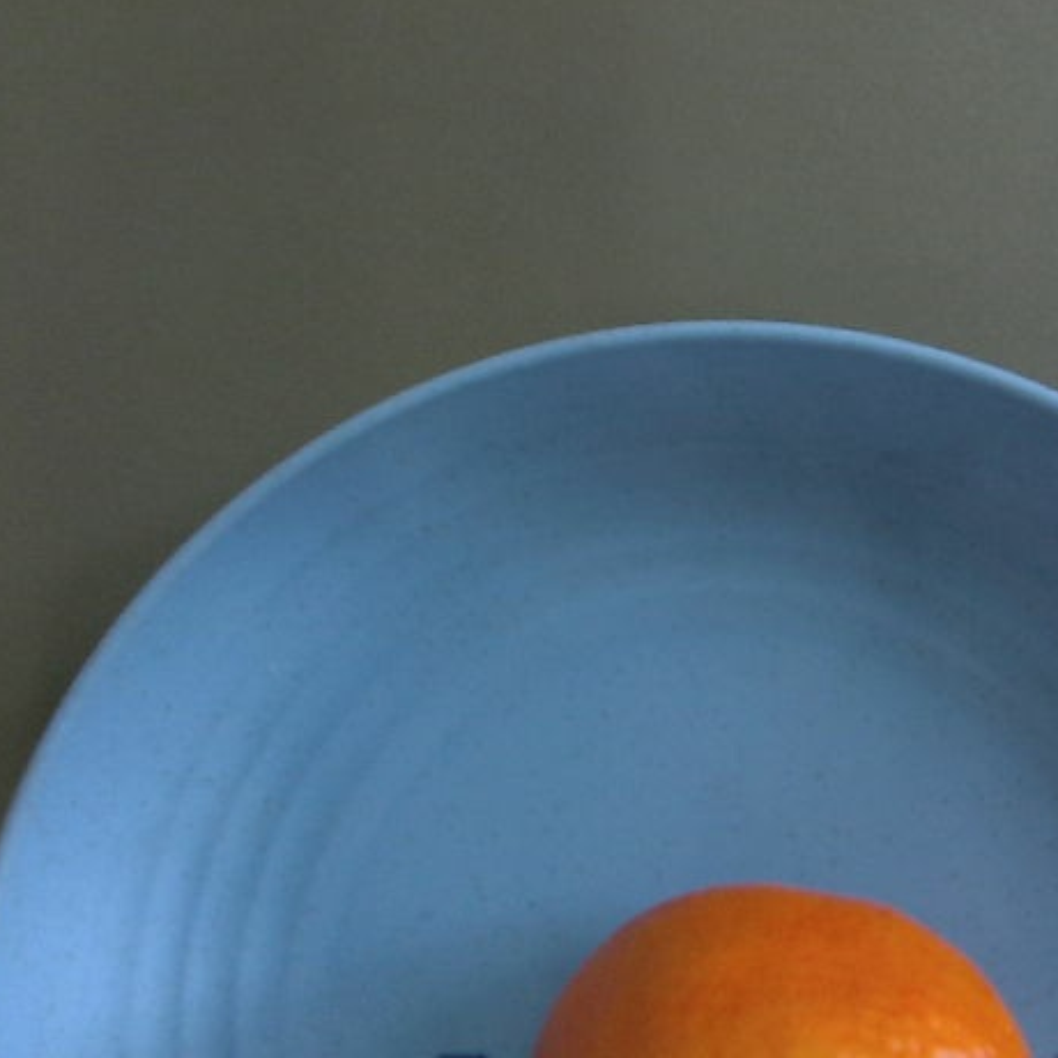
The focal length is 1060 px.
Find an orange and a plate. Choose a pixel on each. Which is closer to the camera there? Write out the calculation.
Orange: at (734, 971), depth ≈ 13.4 cm
Plate: at (629, 619), depth ≈ 17.9 cm
Compare the depths: 13.4 < 17.9
Closer: orange
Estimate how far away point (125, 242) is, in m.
0.194
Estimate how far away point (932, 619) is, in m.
0.174
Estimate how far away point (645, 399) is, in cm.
16.2
